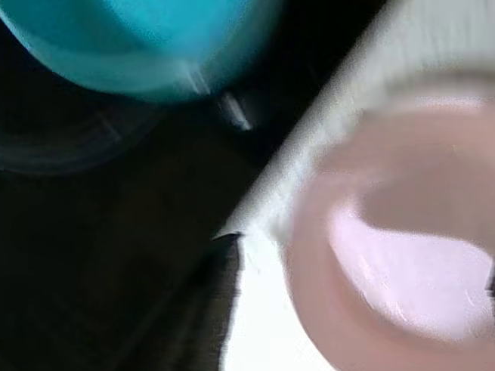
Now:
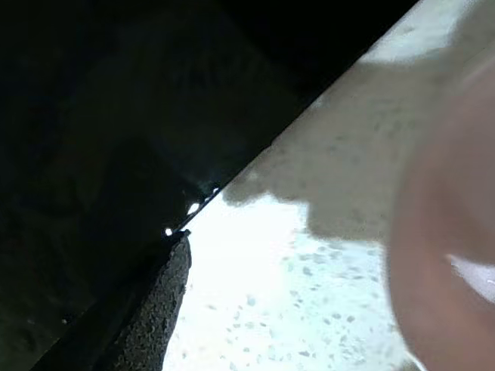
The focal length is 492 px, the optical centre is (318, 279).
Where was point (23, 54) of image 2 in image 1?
[71, 220]
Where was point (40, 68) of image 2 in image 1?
[82, 226]
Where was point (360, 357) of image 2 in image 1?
out of view
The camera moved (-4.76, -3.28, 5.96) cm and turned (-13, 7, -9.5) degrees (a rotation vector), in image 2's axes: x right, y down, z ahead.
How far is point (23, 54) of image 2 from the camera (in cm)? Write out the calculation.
Same point in image 1: (71, 220)
Lens distortion: too large to triangulate
Depth by eye ≈ 15.4 cm
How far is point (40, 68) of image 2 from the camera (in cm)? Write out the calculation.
Same point in image 1: (82, 226)
Lens distortion: small
Without the rotation = (82, 226) rotated by (13, -7, 9.5) degrees = (8, 50)
Shift in x = 8 − 40 = -32 px
Pixels from centre = 8 − 318 = -310 px
Depth = (focal length × move right − pixels from centre × move ahead) ÷ shift = (492 × (-4.76) − (-310) × 5.96) ÷ (-32) = (-2341.92 − (-1847.6)) ÷ (-32) = -494.32 ÷ (-32) = 15.4 cm
